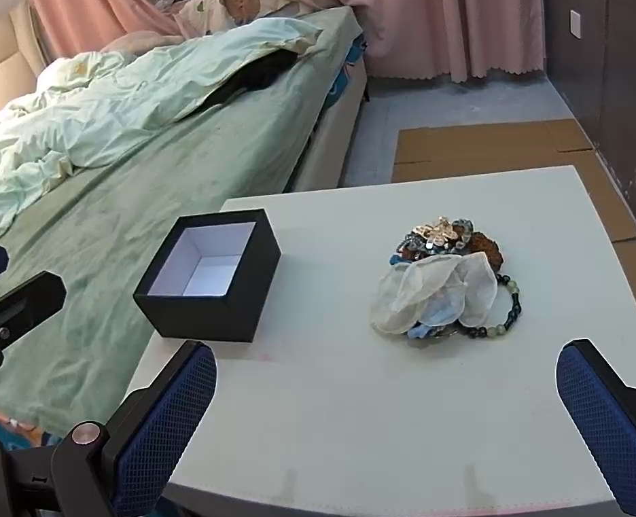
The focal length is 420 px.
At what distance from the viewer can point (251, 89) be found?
908 millimetres

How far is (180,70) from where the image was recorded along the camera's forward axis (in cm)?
111.8

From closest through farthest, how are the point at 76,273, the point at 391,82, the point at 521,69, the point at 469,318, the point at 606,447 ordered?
the point at 606,447 < the point at 469,318 < the point at 76,273 < the point at 521,69 < the point at 391,82

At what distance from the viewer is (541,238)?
34.7 cm

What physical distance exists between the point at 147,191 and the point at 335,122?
0.639 meters

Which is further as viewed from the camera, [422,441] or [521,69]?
[521,69]

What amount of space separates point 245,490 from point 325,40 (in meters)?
1.196

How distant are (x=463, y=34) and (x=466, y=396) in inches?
64.97

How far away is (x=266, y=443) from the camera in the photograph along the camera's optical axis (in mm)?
285

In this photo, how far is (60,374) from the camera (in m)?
0.394

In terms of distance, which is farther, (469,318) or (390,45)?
(390,45)

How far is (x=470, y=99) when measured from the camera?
1.566 m

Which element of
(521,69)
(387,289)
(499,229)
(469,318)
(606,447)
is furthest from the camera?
(521,69)

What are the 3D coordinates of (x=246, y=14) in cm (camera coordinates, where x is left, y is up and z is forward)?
(37.3, 111.5, 170.0)

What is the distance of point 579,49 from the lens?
107.0cm

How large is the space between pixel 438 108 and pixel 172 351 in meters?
1.513

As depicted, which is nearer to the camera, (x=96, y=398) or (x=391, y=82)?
(x=96, y=398)

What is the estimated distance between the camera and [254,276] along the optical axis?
0.378 meters

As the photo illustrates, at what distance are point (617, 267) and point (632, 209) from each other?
82.5 centimetres

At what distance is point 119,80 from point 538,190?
1.346 metres

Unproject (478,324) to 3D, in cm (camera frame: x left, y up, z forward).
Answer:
(-11.8, -5.0, 29.3)

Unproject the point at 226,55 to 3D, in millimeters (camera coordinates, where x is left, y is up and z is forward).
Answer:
(232, 473, 900)

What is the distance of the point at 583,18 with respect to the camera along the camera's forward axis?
0.976 meters
